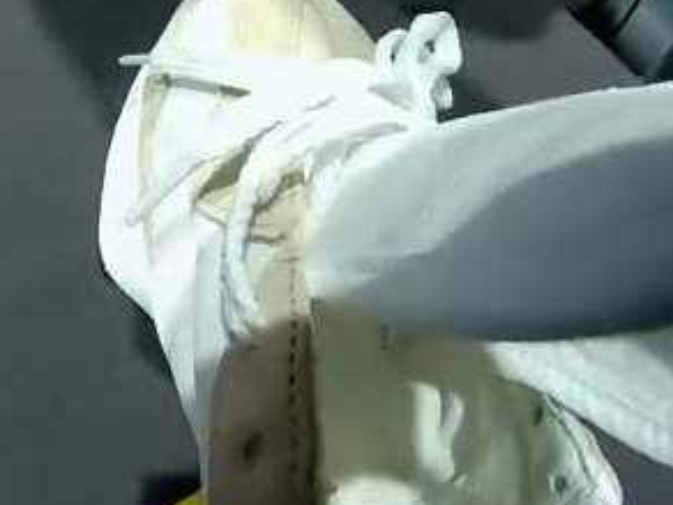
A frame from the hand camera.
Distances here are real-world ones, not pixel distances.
Prompt: I'm wondering how far the point at (558, 12) is from the point at (127, 340). No need to be exact.
Response: about 40 cm

Prompt: I'm wondering how far the point at (49, 127) is from the point at (130, 10). No need to be exact.
Response: about 11 cm

Prompt: I'm wondering how far the point at (496, 104) is from the point at (26, 335). No need to be exact.
Response: about 30 cm

Prompt: Guess how far the point at (558, 12) is from the lens. No need to be exact.
Response: about 35 cm

Prompt: Depth order question: does the point at (26, 335) come after the point at (49, 127) going away from the camera? (yes/no)
Response: no

Prompt: Of the point at (130, 10) and the point at (127, 340), which lies nearer to the camera?
Response: the point at (127, 340)

Prompt: Depth reading at the point at (496, 104)? No need to be exact.
Response: about 29 cm

